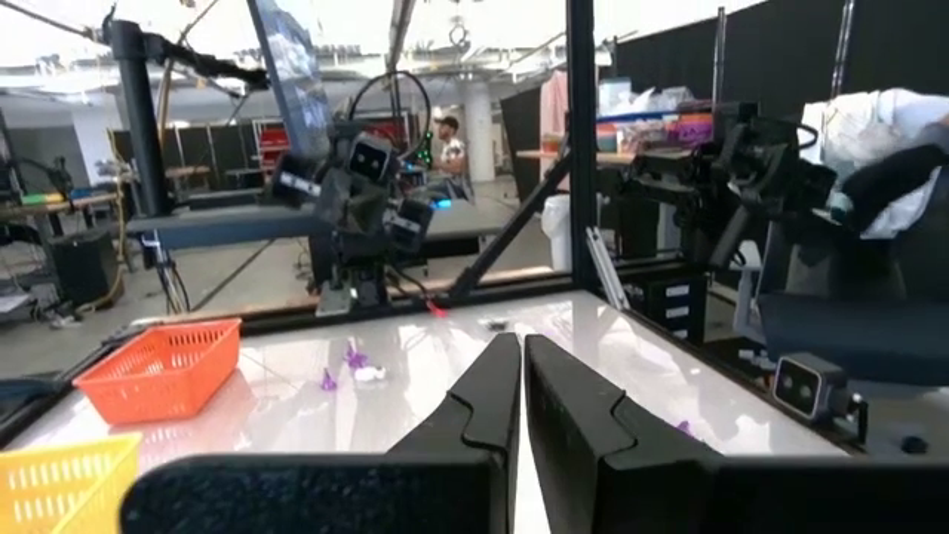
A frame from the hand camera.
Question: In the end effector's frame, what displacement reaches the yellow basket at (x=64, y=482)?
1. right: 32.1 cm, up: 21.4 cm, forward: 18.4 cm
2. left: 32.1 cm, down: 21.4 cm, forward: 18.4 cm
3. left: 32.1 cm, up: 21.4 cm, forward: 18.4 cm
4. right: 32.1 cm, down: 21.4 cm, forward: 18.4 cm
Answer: 2. left: 32.1 cm, down: 21.4 cm, forward: 18.4 cm

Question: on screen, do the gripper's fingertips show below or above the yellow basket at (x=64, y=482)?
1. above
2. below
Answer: 1. above

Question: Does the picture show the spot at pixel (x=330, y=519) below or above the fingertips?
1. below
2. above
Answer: 1. below

